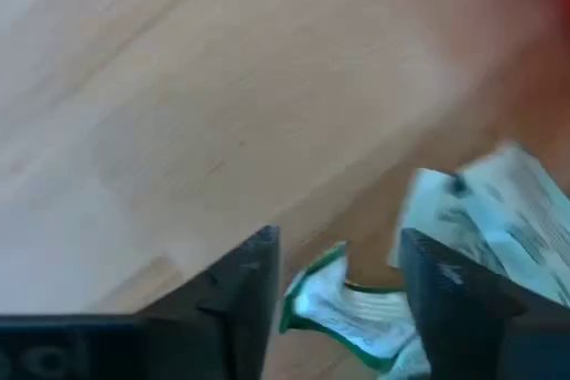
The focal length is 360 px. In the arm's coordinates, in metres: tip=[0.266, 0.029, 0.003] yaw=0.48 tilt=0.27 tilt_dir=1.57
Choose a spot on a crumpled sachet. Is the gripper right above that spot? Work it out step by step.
Crumpled sachet: at (336, 313)
Spot straight below the gripper: (339, 238)
Gap right in the picture ≈ -0.001 m
Gap up in the picture ≈ -0.022 m
Picture right, in the arm's axes = (cos(yaw), sin(yaw)) = (cos(0.48), sin(0.48)) = (0.887, 0.462)
Picture up, in the arm's axes = (-sin(yaw), cos(yaw)) = (-0.462, 0.887)
Move = gap right × picture right + gap up × picture up = -0.001 × (0.887, 0.462) + (-0.022) × (-0.462, 0.887) = (0.009, -0.020) m
New position = tip + move = (0.266, 0.029) + (0.009, -0.020) = (0.275, 0.009) m
Length of the move = √(0.009² + (-0.020)²) = 0.022 m
Lined up (within 0.02 m)? 0.022 ≥ 0.02, so no
